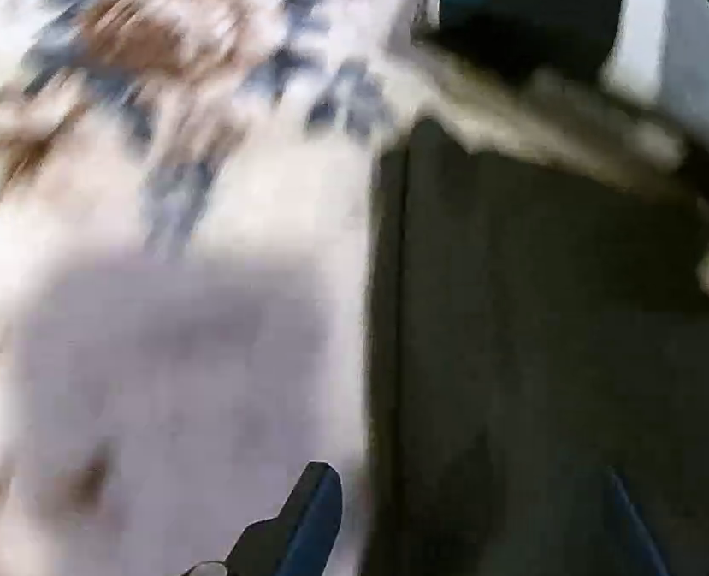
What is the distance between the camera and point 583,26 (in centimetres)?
20.6

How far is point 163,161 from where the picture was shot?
19.6 cm

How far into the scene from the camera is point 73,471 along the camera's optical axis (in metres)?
0.148

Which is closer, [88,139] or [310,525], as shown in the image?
[310,525]

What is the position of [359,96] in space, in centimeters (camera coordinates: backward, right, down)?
(-24.7, -0.1, -9.3)

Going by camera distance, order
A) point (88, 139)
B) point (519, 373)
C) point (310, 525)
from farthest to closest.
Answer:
point (519, 373)
point (88, 139)
point (310, 525)

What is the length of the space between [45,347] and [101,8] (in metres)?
0.158

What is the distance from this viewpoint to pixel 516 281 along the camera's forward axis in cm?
24.8

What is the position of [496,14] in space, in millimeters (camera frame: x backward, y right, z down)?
(-203, 56, -121)

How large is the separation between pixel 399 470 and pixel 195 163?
0.144 m

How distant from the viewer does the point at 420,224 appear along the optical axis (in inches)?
9.26

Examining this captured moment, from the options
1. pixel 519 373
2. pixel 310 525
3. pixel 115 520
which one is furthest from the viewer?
pixel 519 373

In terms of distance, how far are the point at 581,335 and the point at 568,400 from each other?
38 mm

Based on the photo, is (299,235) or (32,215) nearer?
(32,215)

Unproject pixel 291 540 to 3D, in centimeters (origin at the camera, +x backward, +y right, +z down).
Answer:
(-8.8, -1.3, 4.5)

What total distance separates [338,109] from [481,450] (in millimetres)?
166

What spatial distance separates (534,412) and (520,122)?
16.4 cm

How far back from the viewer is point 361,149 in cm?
23.6

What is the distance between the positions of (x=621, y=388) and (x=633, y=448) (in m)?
0.033

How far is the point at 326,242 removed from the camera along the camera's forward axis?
0.701 feet

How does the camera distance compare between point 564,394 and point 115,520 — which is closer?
point 115,520

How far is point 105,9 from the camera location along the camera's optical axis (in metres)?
0.205

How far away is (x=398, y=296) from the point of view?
0.219 metres
